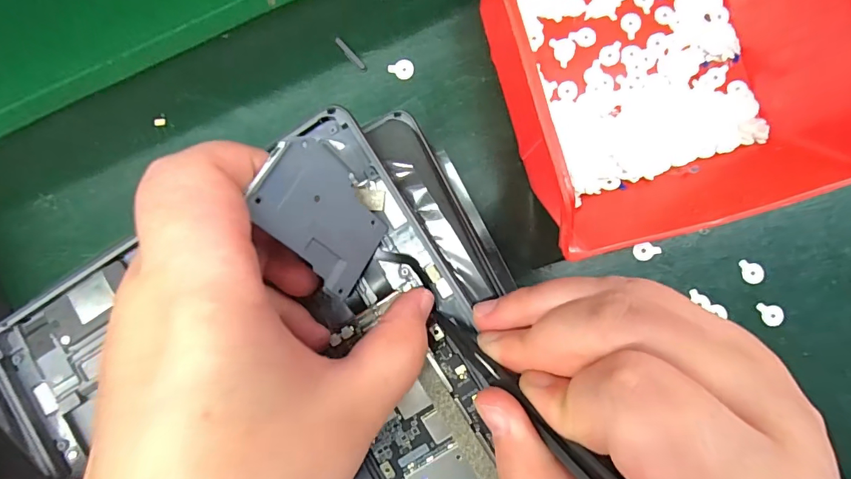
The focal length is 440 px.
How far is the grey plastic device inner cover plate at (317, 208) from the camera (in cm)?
14.2
